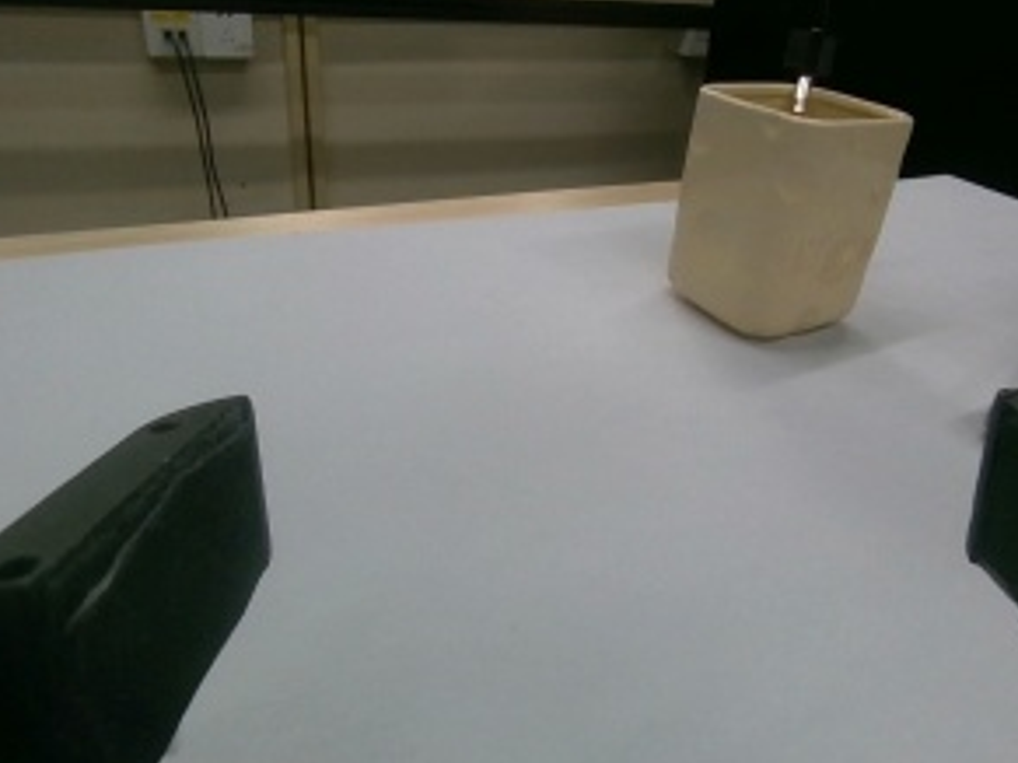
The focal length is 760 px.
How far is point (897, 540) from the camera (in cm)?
25.6
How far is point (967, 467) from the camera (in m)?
0.297
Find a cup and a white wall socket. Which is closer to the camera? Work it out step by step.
Cup: at (792, 173), depth ≈ 32.7 cm
White wall socket: at (218, 33), depth ≈ 127.9 cm
Comparison: 32.7 < 127.9
Closer to the camera: cup
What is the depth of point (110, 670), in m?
0.062
